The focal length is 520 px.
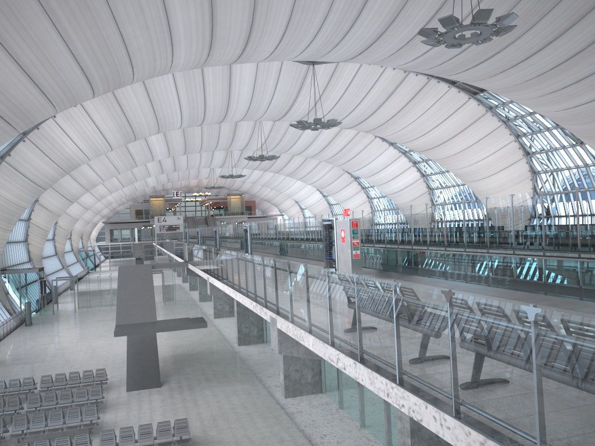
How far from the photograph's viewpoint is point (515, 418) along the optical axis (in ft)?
11.8

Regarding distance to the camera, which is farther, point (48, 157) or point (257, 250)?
point (48, 157)

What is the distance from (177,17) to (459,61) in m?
17.9

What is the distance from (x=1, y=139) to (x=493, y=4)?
83.7ft

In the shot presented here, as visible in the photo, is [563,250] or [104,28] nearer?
[563,250]

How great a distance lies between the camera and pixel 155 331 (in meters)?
20.4

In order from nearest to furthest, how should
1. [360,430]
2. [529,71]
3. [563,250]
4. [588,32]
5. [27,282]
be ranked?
[563,250], [360,430], [588,32], [529,71], [27,282]

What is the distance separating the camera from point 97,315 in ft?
142

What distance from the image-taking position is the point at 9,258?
47.8 metres

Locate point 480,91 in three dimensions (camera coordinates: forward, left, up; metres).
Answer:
(43.55, -15.45, 11.12)

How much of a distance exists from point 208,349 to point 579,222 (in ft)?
73.6

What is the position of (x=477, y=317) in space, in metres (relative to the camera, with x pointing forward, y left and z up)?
(3.94, -1.38, -0.73)

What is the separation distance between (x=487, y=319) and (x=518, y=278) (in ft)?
23.2

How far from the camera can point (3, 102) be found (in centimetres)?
2224

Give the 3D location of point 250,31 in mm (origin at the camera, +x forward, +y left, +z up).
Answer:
(25645, 2357, 9557)

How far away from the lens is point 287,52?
29.8 metres

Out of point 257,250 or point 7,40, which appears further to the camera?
point 257,250

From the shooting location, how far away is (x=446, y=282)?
40.9ft

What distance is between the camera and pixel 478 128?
4773 cm

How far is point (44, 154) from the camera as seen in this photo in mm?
38132

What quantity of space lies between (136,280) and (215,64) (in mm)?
13291

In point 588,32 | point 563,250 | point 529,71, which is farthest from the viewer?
point 529,71

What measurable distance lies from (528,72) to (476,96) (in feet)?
39.9
